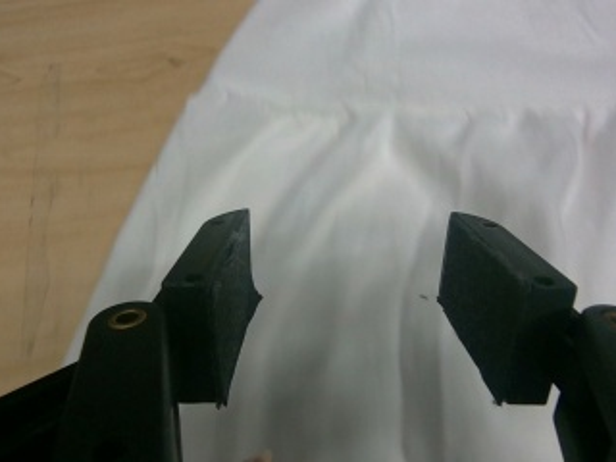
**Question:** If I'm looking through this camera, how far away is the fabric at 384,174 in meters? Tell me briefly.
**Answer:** Its depth is about 0.180 metres.

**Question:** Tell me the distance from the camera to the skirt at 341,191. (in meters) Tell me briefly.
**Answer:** It's 0.177 metres away.

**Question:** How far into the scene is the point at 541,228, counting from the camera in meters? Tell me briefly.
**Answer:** The depth is 0.166 metres.

